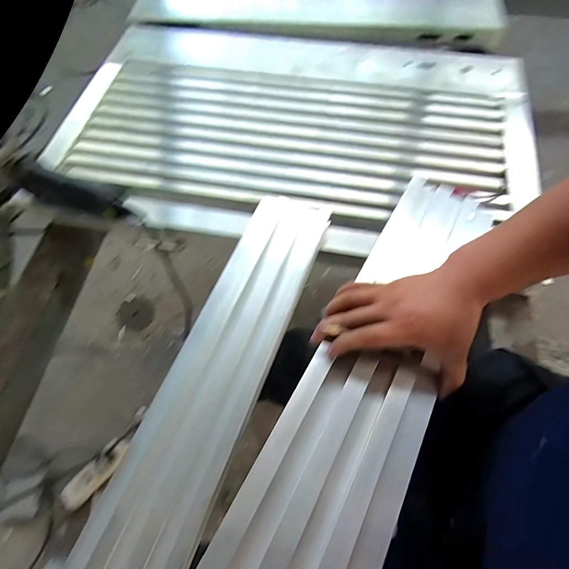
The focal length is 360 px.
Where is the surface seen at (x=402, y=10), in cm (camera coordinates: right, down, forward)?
(33.1, -77.0, 100.0)

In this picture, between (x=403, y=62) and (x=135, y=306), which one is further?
(x=135, y=306)

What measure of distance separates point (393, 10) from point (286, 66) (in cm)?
44.0

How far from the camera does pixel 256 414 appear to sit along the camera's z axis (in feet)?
3.14

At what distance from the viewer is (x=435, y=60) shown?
88.2cm

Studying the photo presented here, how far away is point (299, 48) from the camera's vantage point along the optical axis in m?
0.83

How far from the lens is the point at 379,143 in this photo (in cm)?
77.0

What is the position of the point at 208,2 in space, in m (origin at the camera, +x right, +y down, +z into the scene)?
(-0.209, -0.771, 0.972)

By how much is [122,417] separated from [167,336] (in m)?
0.25

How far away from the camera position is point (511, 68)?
2.746 feet

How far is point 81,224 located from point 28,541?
0.80 m

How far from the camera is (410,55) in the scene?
883mm

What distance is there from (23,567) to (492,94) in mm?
1569

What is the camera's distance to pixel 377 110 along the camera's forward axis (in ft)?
2.67

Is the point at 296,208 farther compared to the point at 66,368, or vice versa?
the point at 66,368

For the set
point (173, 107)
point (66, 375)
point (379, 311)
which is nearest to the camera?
point (379, 311)

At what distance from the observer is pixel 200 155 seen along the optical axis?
0.76m

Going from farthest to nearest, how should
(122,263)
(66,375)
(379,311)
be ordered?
(122,263) > (66,375) > (379,311)

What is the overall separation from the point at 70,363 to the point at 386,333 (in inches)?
40.71

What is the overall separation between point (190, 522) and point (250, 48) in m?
0.92

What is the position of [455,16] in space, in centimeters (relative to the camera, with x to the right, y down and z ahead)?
(48.5, -76.2, 101.0)

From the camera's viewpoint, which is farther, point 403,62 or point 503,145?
point 403,62

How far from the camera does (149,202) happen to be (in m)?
0.66
